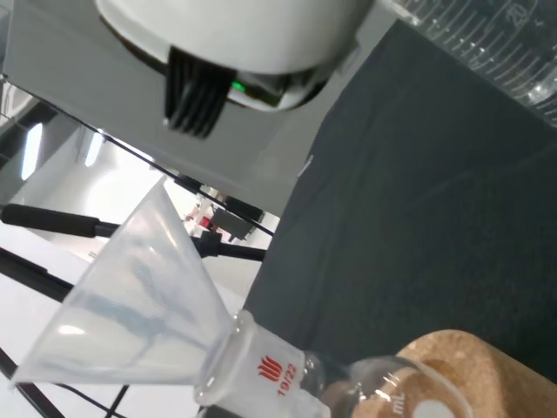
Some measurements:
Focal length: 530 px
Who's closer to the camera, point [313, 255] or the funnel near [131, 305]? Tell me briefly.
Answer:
The funnel near [131, 305], it seems.
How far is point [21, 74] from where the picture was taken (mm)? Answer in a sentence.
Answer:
The camera is 2038 mm from point [21, 74].
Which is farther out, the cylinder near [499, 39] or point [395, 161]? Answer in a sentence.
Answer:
It's point [395, 161].
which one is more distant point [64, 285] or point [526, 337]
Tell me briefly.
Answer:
Point [64, 285], by depth.
